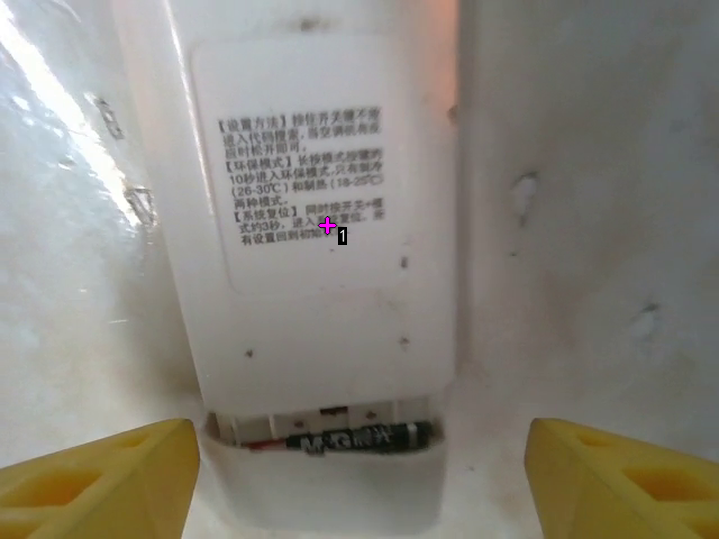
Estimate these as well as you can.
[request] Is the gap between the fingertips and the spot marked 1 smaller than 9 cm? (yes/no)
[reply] Yes
